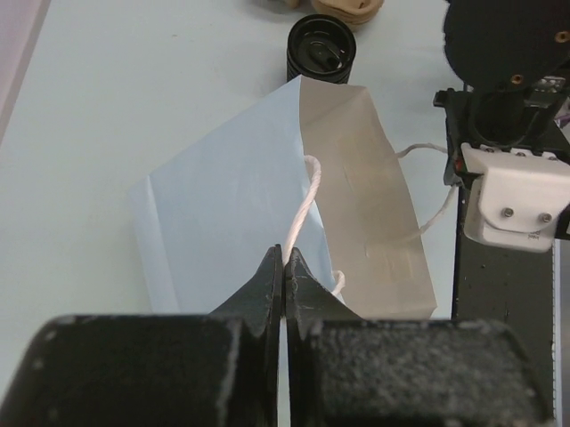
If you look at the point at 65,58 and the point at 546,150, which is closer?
the point at 546,150

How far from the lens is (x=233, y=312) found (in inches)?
3.22

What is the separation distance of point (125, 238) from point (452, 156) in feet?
1.427

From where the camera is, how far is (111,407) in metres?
0.030

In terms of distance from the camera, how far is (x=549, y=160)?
0.207 metres

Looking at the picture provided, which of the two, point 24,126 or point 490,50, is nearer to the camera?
point 490,50

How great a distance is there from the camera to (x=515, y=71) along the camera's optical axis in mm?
160

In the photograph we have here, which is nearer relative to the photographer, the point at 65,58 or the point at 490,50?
the point at 490,50

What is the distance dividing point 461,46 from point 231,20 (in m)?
0.504

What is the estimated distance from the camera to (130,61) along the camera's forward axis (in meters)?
0.566

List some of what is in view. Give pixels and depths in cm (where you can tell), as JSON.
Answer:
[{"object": "bag", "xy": [222, 221]}, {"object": "takeout coffee", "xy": [321, 49], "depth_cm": 47.6}]

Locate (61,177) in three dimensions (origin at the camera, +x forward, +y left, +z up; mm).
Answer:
(523, 341, 54)

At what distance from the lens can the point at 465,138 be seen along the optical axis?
23.7 centimetres

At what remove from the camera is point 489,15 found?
5.98 inches

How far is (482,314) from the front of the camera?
1.436ft

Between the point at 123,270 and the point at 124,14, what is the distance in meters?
0.437

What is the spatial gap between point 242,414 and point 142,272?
0.481m

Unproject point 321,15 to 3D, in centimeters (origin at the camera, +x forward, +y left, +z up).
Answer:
(46.4, -4.7, 26.6)
